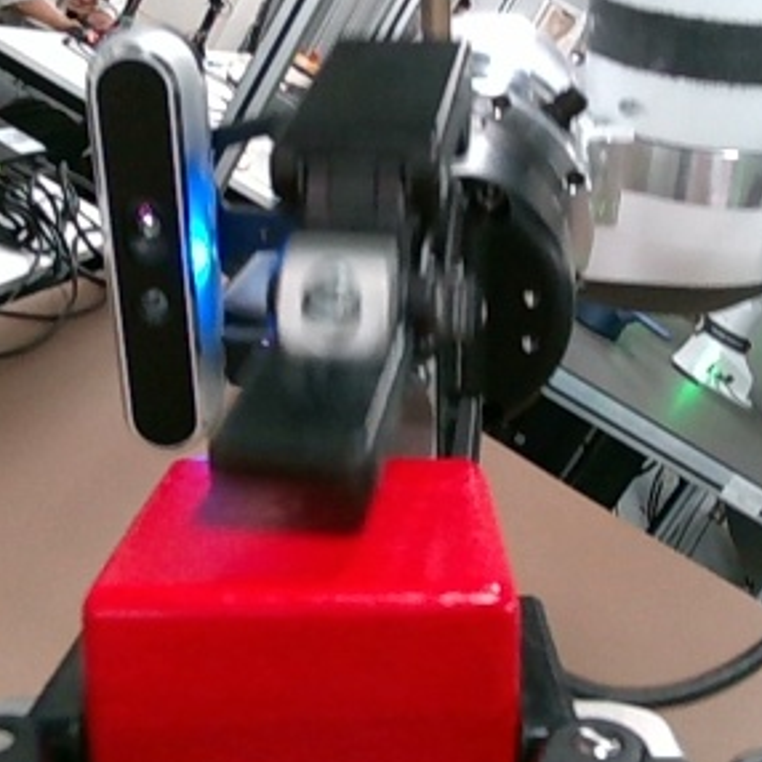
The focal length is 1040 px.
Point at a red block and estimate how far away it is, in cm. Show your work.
Position in the image: (302, 688)
Edges: (86, 674), (518, 674)
Apparent span = 518 - 86 = 432 px
Real span ≈ 4.8 cm
Distance = focal length · real span / apparent span = 1040 · 4.8 / 432 = 11.6 cm
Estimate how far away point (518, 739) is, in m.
0.116
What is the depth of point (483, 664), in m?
0.112
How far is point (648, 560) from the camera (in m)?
1.242
